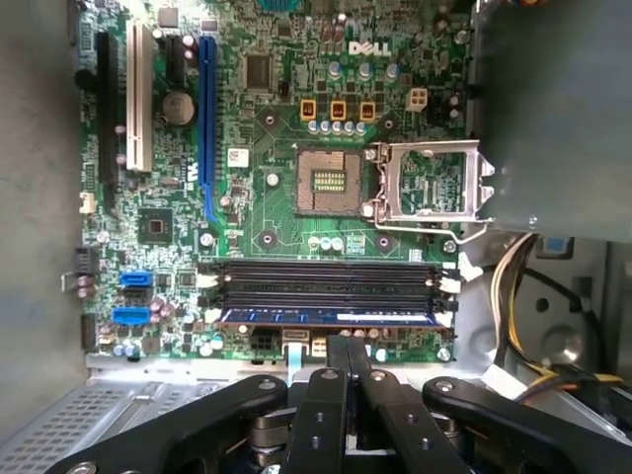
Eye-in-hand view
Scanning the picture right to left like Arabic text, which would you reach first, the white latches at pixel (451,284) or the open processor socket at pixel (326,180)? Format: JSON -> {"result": "the white latches"}
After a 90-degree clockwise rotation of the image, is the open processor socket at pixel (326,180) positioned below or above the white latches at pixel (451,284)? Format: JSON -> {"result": "above"}
